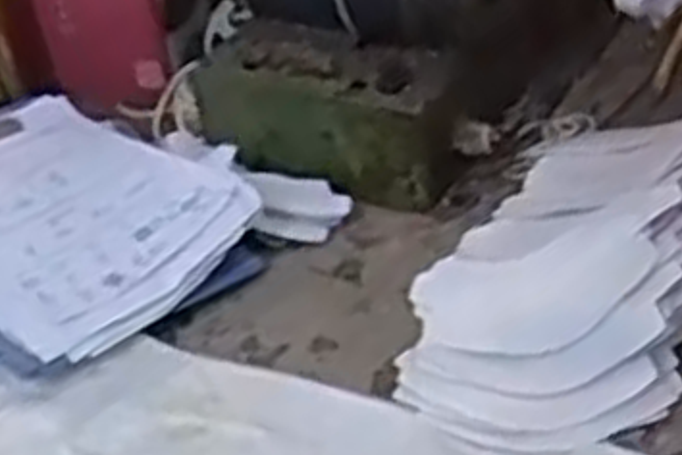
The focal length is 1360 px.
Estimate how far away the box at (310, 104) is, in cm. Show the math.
Edges: (191, 88), (452, 137)
Actual size ≈ 15.4 cm
Size in pixels = √((452 - 191)² + (137 - 88)²) = 266 px
Distance from the camera = focal length × actual size / size in pixels = 1360 × 15.4 / 266 = 78.7 cm
